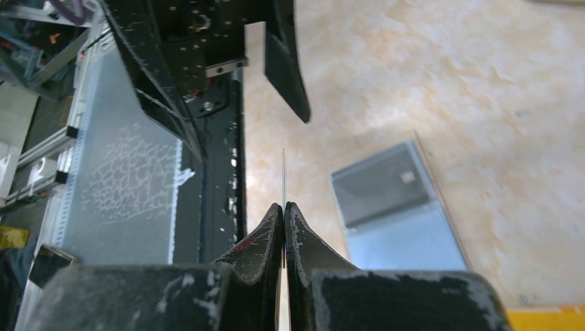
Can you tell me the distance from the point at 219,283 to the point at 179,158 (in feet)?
1.615

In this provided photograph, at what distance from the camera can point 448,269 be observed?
0.817 feet

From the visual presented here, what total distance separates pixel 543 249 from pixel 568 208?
3.6cm

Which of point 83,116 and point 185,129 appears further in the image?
point 83,116

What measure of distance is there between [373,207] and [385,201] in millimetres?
13

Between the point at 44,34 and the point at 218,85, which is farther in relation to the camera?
the point at 44,34

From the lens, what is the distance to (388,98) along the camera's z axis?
1.090ft

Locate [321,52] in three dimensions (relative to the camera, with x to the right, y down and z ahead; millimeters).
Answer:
(39, -156, 404)

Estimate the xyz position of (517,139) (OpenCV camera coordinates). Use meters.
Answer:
(0.195, -0.024, 0.256)

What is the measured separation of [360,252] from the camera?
0.291 meters

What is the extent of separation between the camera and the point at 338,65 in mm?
383

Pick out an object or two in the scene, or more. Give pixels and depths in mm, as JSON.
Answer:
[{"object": "dark card", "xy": [283, 180], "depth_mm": 376}]

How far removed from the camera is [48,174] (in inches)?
27.46

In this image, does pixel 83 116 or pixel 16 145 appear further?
pixel 16 145

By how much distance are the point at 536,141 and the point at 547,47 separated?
3.51 inches

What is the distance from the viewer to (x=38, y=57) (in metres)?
3.334

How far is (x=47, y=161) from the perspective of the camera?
0.737 m

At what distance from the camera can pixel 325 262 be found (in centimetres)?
7.8
